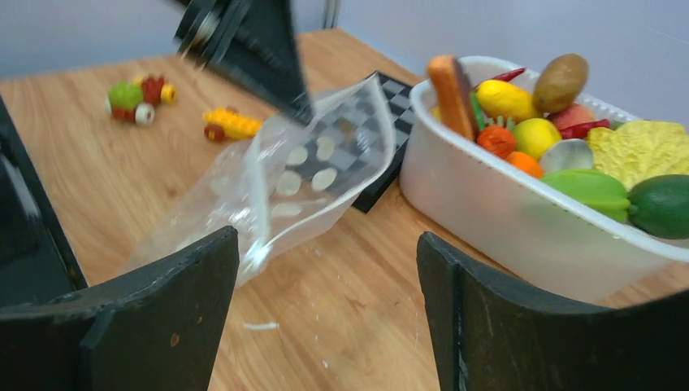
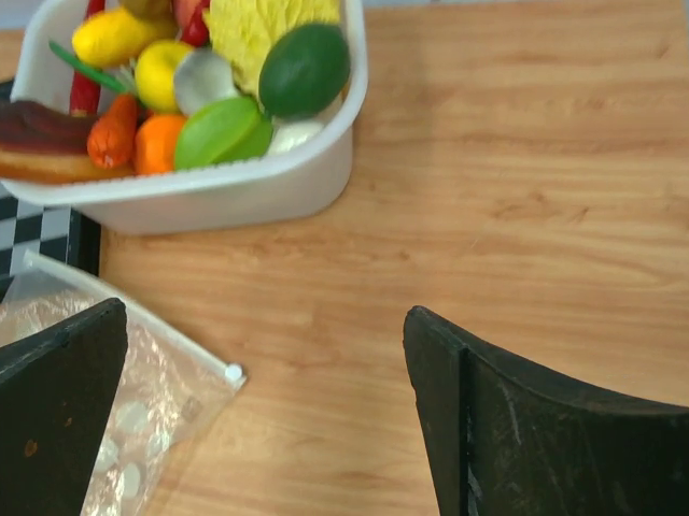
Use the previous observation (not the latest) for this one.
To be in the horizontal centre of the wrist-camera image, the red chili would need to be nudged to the left.
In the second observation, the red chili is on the left.
